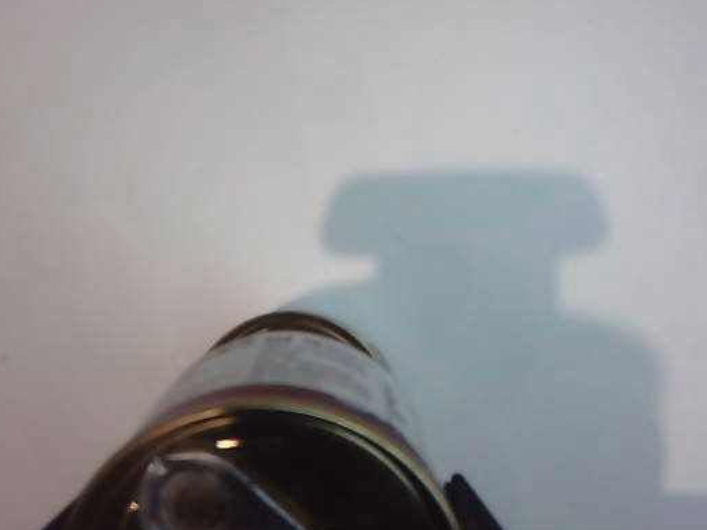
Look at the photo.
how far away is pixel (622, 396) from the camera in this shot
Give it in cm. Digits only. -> 18.5
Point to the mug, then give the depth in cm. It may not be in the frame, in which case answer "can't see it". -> can't see it
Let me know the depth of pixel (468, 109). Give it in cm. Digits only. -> 20.3
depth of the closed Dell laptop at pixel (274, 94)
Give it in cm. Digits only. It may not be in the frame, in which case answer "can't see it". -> can't see it
